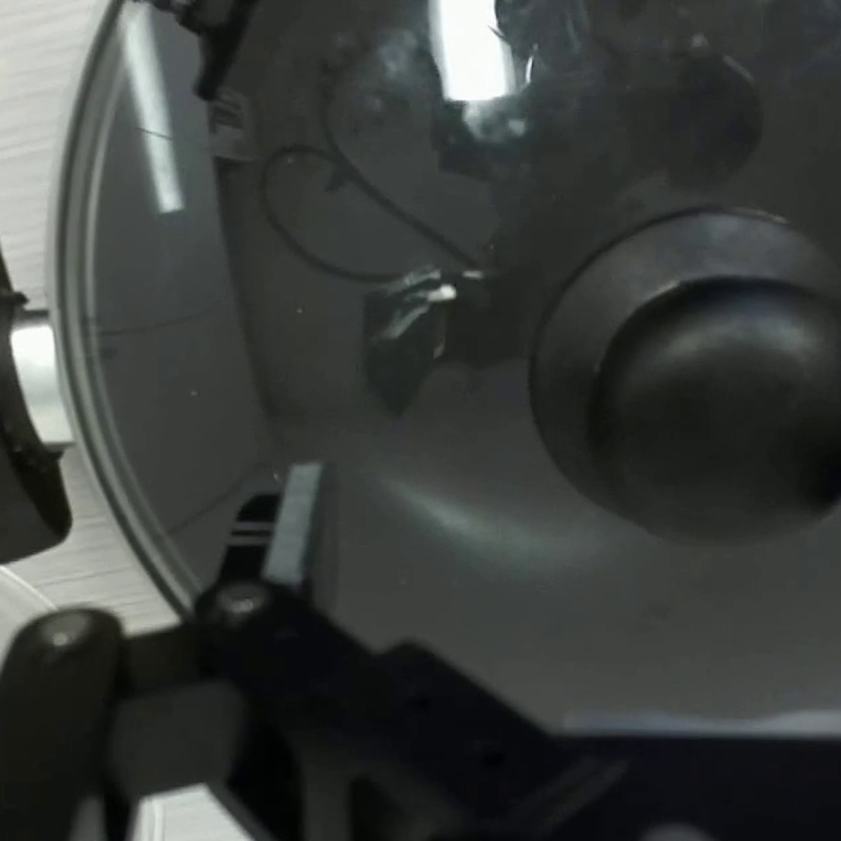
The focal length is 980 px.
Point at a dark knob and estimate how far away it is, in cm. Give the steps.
Position in the image: (739, 400)
Endpoints: (677, 214), (730, 541)
Apparent size = √((730 - 677)² + (541 - 214)²) = 331 px
Physical size ≈ 5.3 cm
Distance = focal length × physical size / apparent size = 980 × 5.3 / 331 = 15.7 cm
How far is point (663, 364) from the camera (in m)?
0.148
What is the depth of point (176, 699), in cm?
10.9
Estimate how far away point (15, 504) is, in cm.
22.3
